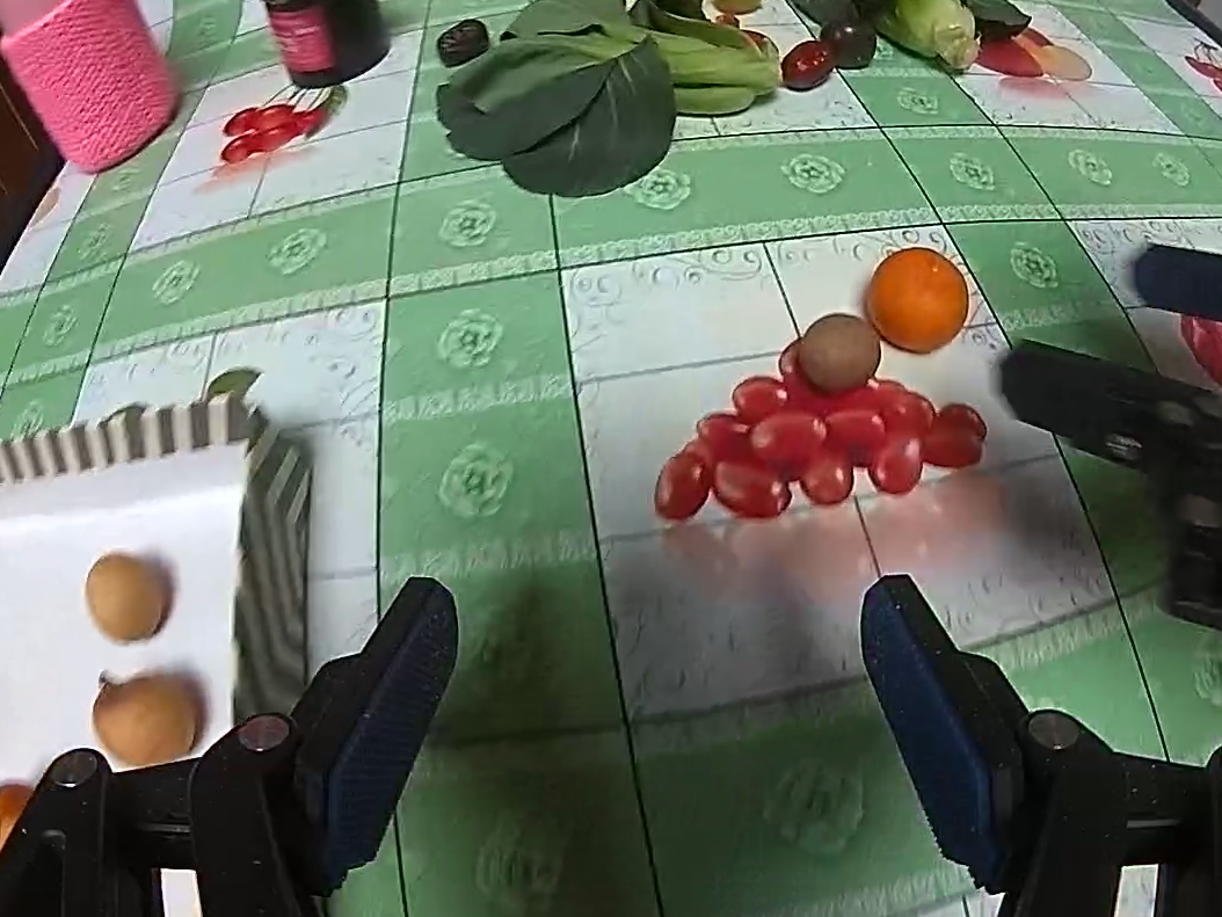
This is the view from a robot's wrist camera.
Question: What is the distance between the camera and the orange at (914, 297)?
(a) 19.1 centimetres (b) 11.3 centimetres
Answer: (a) 19.1 centimetres

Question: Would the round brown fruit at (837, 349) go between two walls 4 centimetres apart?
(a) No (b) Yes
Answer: (b) Yes

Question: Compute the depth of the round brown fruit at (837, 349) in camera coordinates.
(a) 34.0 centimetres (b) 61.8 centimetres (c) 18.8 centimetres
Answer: (c) 18.8 centimetres

